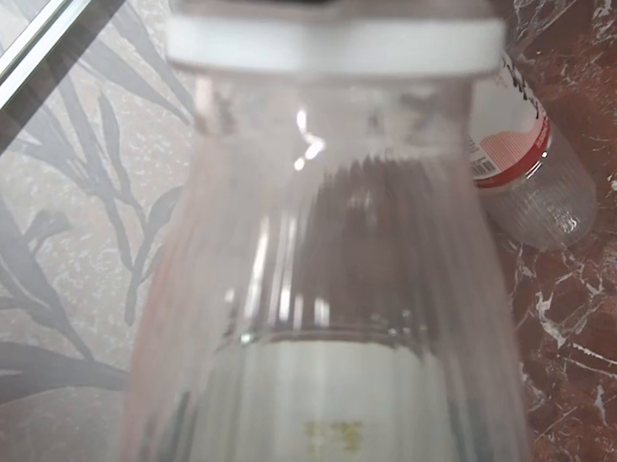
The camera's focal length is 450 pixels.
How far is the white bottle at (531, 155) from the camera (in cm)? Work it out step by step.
Physical size: about 6.7 cm
Opposite edges: (480, 192), (562, 134)
Size in the image = sqrt((562 - 480)^2 + (192 - 134)^2) = 100 px
Depth = focal length * physical size / size in the image = 450 * 6.7 / 100 = 30.1 cm
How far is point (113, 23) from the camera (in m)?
0.555
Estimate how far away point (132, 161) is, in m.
0.568
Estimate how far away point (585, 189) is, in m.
0.334
